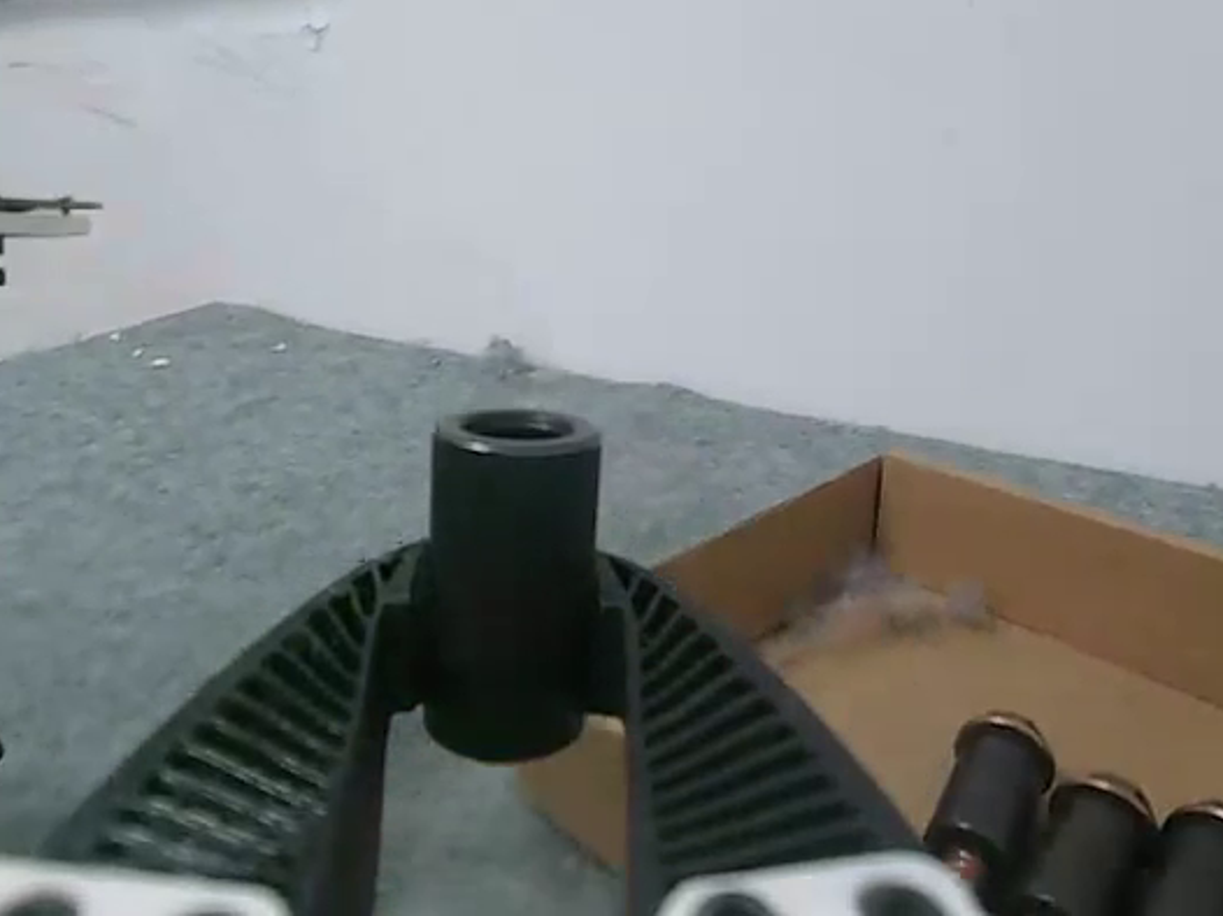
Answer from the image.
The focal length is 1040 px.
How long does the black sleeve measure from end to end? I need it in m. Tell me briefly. 0.039 m end to end.
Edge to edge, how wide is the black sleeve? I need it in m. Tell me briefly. Somewhere near 0.019 m.
